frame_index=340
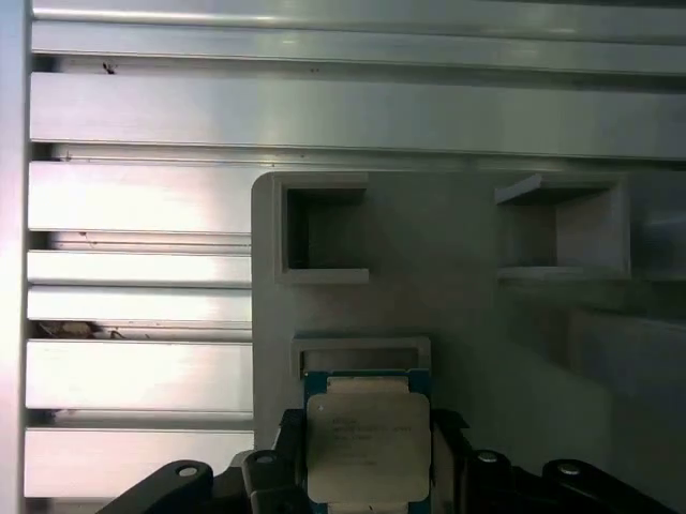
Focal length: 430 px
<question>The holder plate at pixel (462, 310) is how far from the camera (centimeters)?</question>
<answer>18.6 cm</answer>
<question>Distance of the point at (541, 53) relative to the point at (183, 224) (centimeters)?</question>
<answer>18.2 cm</answer>
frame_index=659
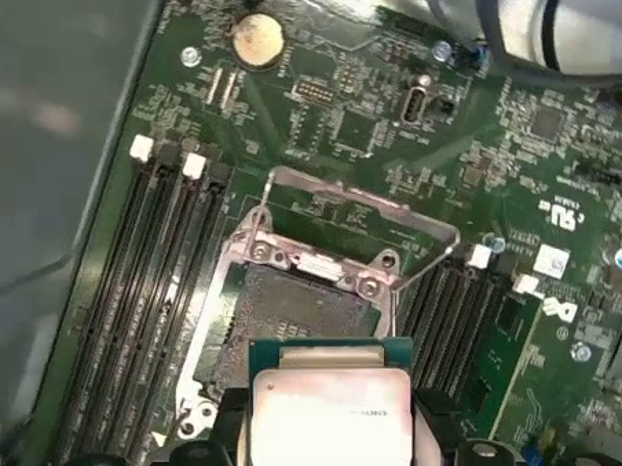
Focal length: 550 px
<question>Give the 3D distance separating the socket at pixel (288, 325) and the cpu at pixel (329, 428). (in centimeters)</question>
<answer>8.2 cm</answer>
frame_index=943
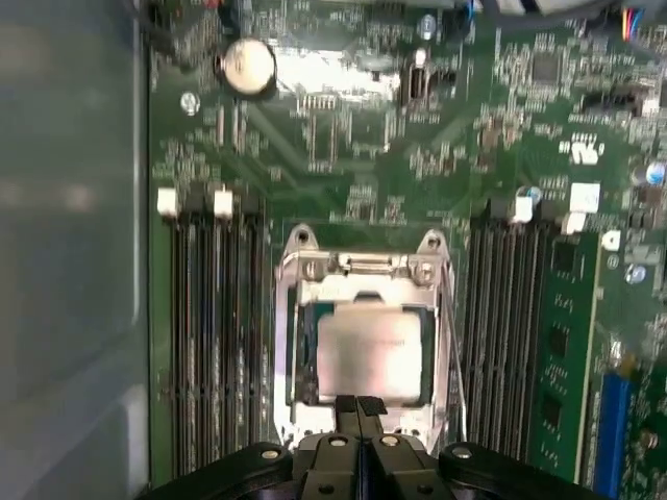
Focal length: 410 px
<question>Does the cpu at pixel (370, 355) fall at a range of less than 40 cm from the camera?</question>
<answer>yes</answer>
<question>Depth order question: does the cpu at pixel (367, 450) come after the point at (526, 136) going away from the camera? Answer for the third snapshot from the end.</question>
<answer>no</answer>
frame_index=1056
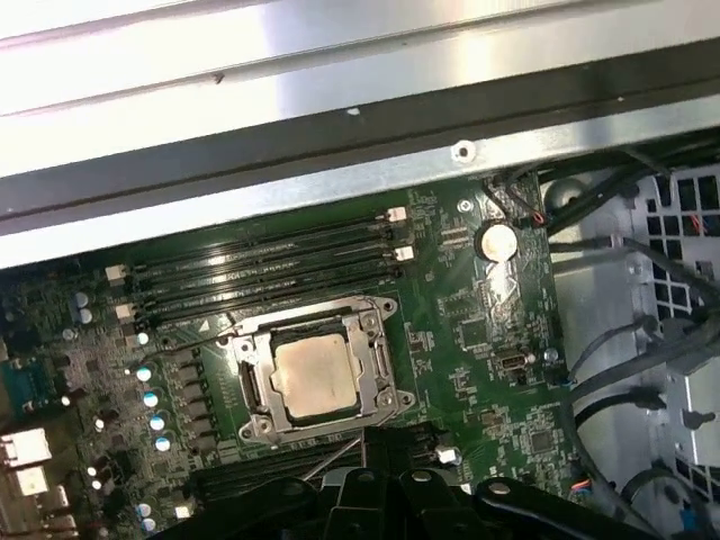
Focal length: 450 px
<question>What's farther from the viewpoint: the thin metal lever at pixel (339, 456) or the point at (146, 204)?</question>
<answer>the thin metal lever at pixel (339, 456)</answer>
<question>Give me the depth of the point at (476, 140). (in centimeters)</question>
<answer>9.7 cm</answer>
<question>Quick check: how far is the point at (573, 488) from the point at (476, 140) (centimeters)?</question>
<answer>23.9 cm</answer>
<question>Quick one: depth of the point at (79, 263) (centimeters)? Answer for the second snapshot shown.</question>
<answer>22.3 cm</answer>
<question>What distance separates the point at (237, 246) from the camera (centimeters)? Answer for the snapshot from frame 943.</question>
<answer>17.0 cm</answer>
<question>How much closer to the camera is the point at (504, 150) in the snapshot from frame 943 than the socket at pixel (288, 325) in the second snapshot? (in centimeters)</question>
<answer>5.1 cm</answer>
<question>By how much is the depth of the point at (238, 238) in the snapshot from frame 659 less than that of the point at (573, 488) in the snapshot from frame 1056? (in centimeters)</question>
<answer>3.4 cm</answer>
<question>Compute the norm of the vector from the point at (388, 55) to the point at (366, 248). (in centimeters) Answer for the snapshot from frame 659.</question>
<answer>8.0 cm</answer>
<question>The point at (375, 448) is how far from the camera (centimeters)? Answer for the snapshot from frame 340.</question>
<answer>14.7 cm</answer>
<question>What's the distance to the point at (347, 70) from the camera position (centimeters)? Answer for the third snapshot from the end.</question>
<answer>21.9 cm</answer>
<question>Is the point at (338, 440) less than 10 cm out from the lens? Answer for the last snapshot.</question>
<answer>no</answer>
